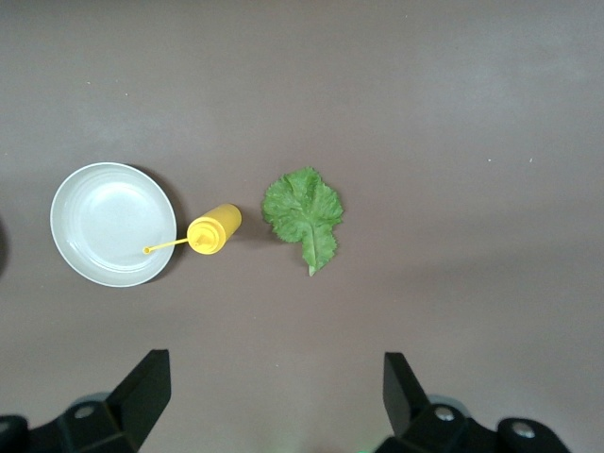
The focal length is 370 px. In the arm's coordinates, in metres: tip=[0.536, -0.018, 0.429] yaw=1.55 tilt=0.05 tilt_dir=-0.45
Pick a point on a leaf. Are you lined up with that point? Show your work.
Leaf: at (303, 209)
Going straight down, the gripper lands at: (299, 225)
Offset right in the image ~ 0.006 m
Offset up in the image ~ 0.023 m
Image right, in the arm's axes = (cos(yaw), sin(yaw)) = (cos(1.55), sin(1.55)) = (0.021, 1.000)
Image up, in the arm's axes = (-sin(yaw), cos(yaw)) = (-1.000, 0.021)
Move = offset right * image right + offset up * image up = 0.006 * (0.021, 1.000) + 0.023 * (-1.000, 0.021) = (-0.023, 0.006) m
Target = tip + move = (0.536, -0.018) + (-0.023, 0.006) = (0.513, -0.012) m
Distance to move = sqrt((-0.023)**2 + 0.006**2) = 0.024 m
Lined up (within 0.02 m)? 0.024 >= 0.02, so no
